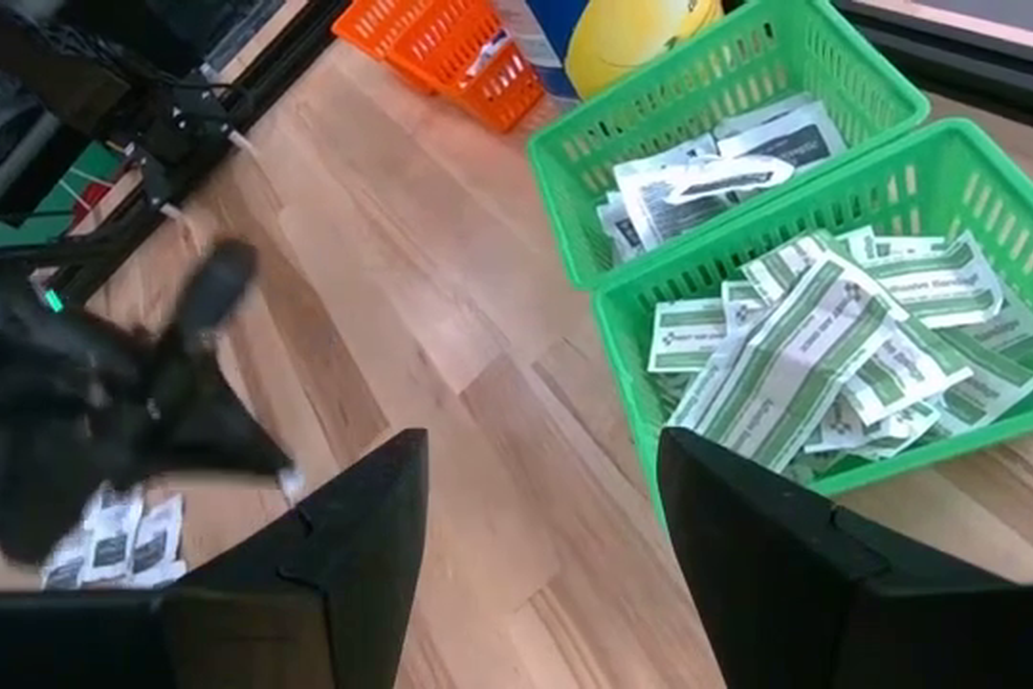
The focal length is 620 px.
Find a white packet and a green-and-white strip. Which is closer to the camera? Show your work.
White packet: pixel (798, 136), depth ~ 29.3 cm
Green-and-white strip: pixel (823, 332), depth ~ 20.8 cm
Comparison: 20.8 < 29.3
Closer to the camera: green-and-white strip
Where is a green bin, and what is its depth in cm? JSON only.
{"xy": [785, 48], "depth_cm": 31.1}
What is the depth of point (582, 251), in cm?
29.8
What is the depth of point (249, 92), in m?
0.67
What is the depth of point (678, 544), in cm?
9.6
